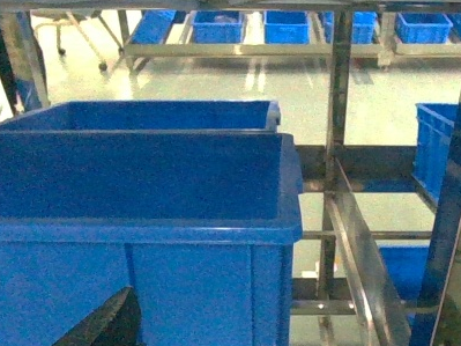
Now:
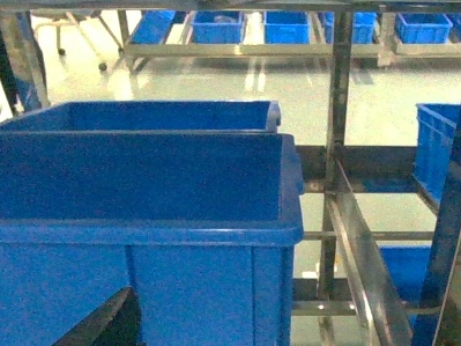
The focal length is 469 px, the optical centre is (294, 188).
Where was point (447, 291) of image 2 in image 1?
[445, 289]
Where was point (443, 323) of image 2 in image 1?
[441, 322]
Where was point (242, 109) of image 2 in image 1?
[242, 108]
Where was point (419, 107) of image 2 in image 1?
[419, 106]
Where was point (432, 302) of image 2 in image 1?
[430, 301]
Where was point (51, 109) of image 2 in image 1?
[51, 109]
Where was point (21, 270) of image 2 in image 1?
[21, 268]
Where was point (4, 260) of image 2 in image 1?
[4, 259]
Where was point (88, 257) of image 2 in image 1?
[88, 256]
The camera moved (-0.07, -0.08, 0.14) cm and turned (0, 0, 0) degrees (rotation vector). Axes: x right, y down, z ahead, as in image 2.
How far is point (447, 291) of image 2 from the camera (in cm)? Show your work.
Same point in image 1: (445, 289)
Lens distortion: small
With the camera's turn undone = (445, 289) rotated by (0, 0, 0) degrees = (445, 289)
Parallax in x = 445 - 447 = -2 px, too small to triangulate
Depth: about 28.5 cm
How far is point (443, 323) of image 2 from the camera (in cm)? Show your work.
Same point in image 1: (441, 322)
Lens distortion: small
With the camera's turn undone = (441, 322) rotated by (0, 0, 0) degrees = (441, 322)
Parallax in x = 441 - 443 = -2 px, too small to triangulate
Depth: about 29.9 cm
